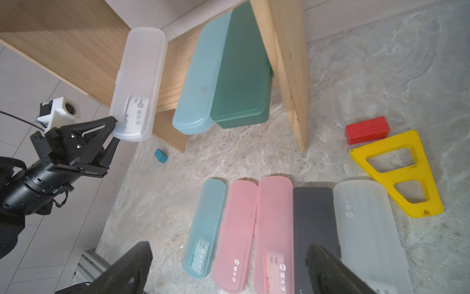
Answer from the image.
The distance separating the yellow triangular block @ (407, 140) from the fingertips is 14.5 inches.
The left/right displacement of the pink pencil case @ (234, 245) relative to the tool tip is 0.5 inches to the right.
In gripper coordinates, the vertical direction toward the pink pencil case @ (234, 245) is down.
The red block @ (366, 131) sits 13.5 inches from the gripper's fingertips.
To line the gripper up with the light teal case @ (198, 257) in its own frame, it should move 2.9 inches to the left and 11.6 inches down.
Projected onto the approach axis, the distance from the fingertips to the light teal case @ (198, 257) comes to 7.5 inches.
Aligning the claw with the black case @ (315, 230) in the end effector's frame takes 6.2 inches to the right and 6.1 inches down.
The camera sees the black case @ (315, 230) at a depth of 11.7 inches.
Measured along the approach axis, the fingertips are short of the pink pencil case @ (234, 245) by 7.3 inches.
